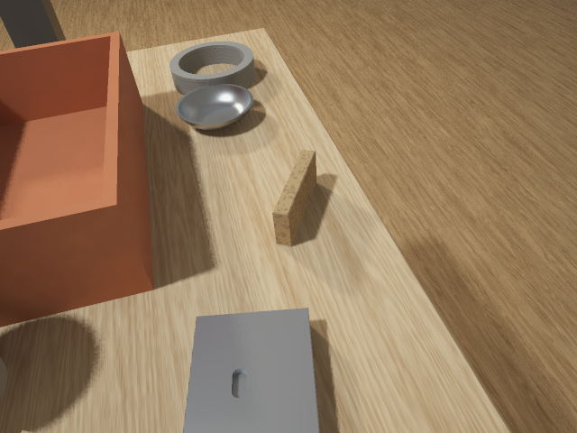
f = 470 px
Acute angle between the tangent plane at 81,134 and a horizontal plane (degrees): 0
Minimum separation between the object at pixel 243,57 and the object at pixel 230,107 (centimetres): 0.5
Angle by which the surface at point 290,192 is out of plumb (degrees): 89
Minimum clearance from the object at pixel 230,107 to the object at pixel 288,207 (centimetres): 9.9
